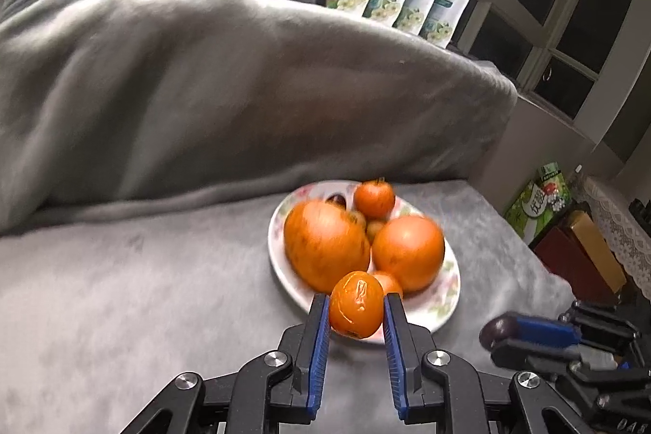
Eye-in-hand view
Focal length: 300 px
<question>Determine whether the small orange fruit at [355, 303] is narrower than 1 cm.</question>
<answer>no</answer>
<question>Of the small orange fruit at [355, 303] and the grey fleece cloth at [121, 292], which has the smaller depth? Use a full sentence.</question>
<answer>Looking at the small orange fruit at [355, 303] and the grey fleece cloth at [121, 292], what sits nearer the lens is the small orange fruit.</answer>
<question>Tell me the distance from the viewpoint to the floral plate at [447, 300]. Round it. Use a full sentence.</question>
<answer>Measured from the camera, the floral plate at [447, 300] is 25 cm away.</answer>
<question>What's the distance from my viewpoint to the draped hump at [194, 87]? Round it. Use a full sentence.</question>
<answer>The distance between the lens and the draped hump at [194, 87] is 19 cm.</answer>
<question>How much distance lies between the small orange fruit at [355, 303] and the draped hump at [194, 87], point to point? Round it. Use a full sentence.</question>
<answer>The Euclidean distance from the small orange fruit at [355, 303] to the draped hump at [194, 87] measures 20 cm.</answer>
